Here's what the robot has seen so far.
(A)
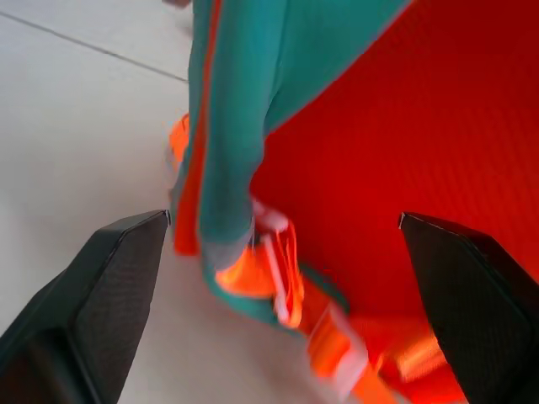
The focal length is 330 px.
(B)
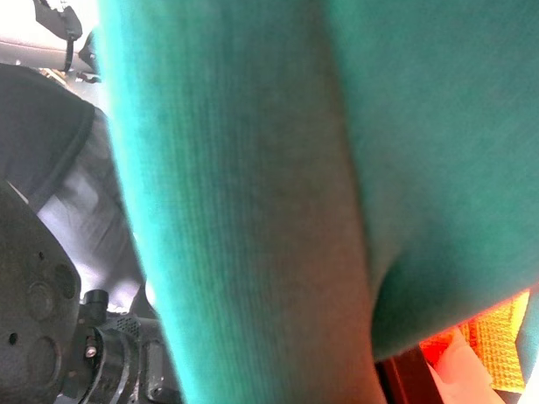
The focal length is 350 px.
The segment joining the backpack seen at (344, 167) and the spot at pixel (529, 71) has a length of 3.3 cm.
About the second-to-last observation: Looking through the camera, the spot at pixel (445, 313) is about 8.1 cm away.
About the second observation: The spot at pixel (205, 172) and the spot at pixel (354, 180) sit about 2.6 cm from each other.
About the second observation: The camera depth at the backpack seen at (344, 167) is 5.9 cm.
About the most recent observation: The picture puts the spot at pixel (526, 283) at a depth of 6.5 cm.
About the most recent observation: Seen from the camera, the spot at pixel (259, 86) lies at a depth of 5.3 cm.
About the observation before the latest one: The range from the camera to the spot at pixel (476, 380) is 6.8 cm.
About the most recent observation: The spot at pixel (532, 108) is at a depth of 5.6 cm.
